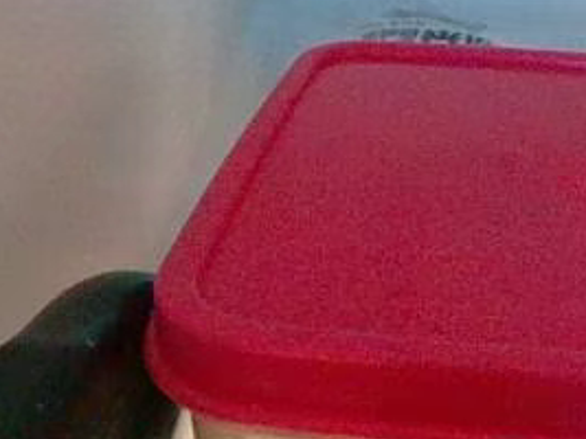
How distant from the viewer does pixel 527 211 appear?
0.092 meters

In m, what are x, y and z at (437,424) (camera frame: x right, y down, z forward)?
(0.011, 0.016, 0.070)

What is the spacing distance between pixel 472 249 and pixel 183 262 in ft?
0.091

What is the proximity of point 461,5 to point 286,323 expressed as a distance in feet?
0.778

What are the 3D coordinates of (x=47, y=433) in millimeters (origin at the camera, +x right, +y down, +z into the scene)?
(-19, 16, 70)

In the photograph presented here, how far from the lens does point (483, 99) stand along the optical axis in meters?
0.118

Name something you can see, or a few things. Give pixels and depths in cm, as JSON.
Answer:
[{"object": "red lid", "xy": [481, 222], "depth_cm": 9.0}]

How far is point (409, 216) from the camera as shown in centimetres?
9.2

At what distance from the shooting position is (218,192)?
0.321ft

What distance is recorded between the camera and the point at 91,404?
76 mm

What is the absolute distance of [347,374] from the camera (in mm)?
70

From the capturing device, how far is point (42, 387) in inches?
2.89

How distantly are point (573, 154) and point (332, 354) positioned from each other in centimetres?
4.8

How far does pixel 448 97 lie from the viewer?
0.391 ft

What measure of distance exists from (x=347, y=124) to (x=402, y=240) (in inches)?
1.12
